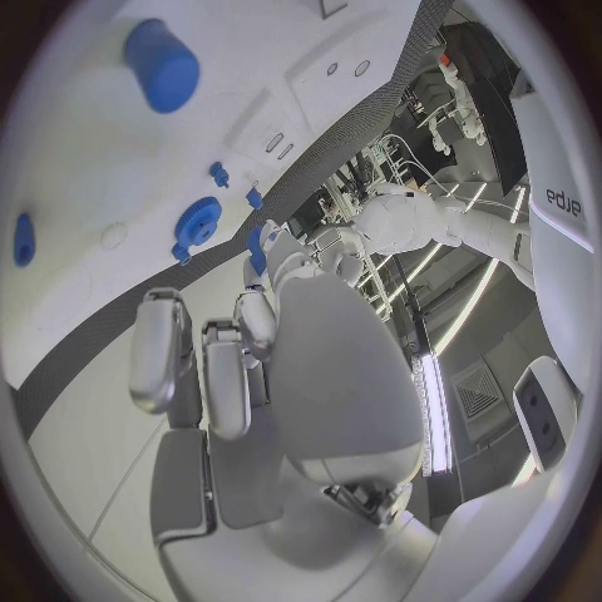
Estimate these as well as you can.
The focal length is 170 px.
**Question:** I want to know how far the surface at column 337, row 152 is from the surface at column 262, row 133. Answer in a sentence.
**Answer:** Measured in 3D, the distance from the surface at column 337, row 152 to the surface at column 262, row 133 is 345 millimeters.

**Question:** Measured from the camera, is the surface at column 434, row 414 farther than the surface at column 262, row 133? True or false?
**Answer:** true

**Question:** I need the actual distance from the surface at column 253, row 122 to the surface at column 434, row 378, not the on-screen one. Answer in a sentence.
**Answer:** distance from the surface at column 253, row 122 to the surface at column 434, row 378 is roughly 794 millimeters

**Question:** Is the camera closer to the surface at column 173, row 163 than to the surface at column 424, row 147? True or false?
**Answer:** true

**Question:** What's the distance to the surface at column 253, row 122 from the camera position? Answer in a sentence.
**Answer:** The camera is separated from the surface at column 253, row 122 by 113 millimeters.

**Question:** Please report the distance between the lens and the surface at column 337, row 152. Answer in a sentence.
**Answer:** The distance between the lens and the surface at column 337, row 152 is 381 millimeters.

